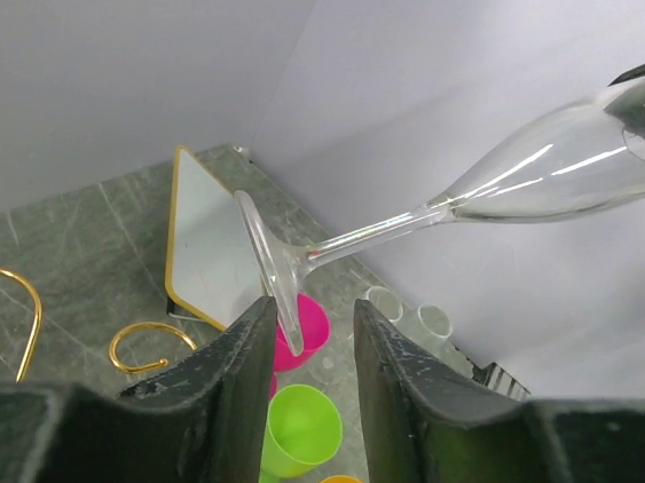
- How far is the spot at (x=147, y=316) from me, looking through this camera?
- approximately 631 mm
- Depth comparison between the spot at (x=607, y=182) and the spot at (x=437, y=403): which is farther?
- the spot at (x=607, y=182)
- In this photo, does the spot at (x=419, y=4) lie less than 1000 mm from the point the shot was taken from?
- yes
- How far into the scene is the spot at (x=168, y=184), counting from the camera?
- approximately 829 mm
